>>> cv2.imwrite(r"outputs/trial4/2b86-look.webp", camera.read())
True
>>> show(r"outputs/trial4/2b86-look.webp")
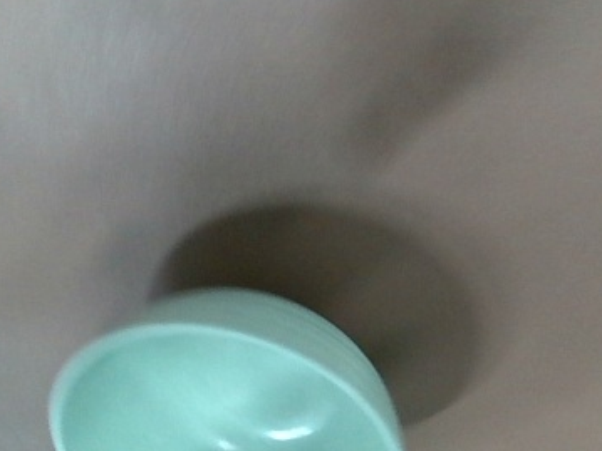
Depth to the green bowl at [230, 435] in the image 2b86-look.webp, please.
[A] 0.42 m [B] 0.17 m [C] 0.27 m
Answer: C
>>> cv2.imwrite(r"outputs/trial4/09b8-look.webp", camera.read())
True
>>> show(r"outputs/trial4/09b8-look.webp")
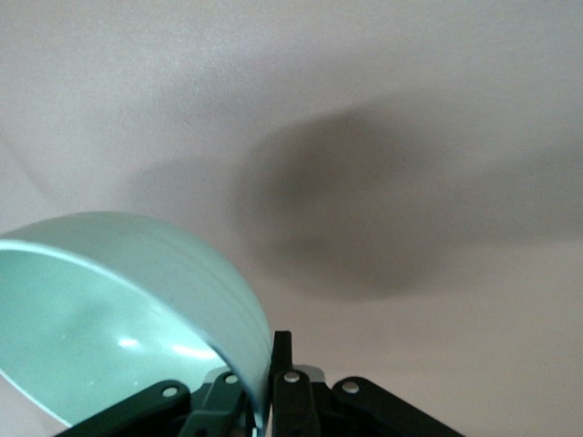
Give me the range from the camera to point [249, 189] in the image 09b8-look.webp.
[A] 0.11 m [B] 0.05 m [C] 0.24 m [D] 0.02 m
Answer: C
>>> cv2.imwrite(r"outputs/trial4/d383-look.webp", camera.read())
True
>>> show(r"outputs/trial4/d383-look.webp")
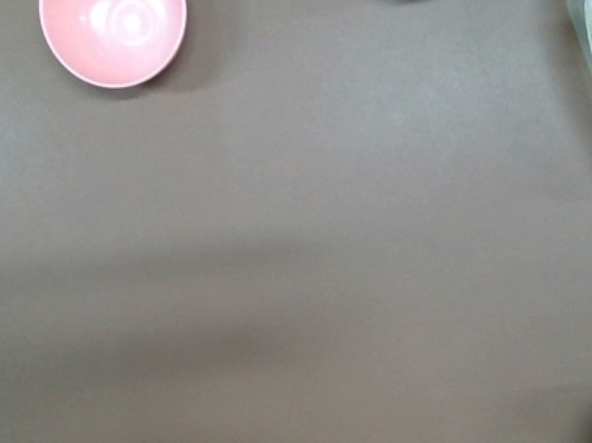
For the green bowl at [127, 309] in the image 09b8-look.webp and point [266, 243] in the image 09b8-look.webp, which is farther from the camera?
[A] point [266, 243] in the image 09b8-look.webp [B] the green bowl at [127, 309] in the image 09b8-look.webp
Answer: A
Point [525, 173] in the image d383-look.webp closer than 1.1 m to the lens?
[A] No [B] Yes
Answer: B
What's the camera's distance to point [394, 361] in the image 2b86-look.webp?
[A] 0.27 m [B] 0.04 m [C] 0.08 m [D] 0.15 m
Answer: A
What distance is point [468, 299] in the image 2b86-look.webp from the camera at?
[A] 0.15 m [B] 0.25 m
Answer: B
